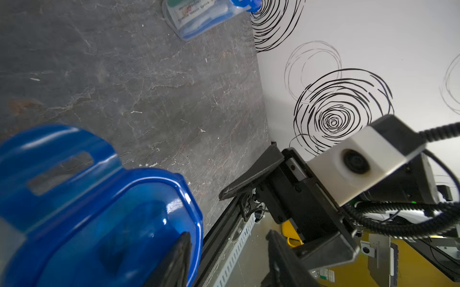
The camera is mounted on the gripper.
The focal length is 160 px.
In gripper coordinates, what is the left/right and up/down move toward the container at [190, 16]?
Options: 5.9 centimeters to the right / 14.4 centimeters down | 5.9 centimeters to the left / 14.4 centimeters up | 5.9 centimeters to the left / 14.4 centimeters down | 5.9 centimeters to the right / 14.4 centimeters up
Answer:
5.9 centimeters to the left / 14.4 centimeters up
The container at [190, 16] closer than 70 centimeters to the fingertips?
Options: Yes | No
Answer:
Yes
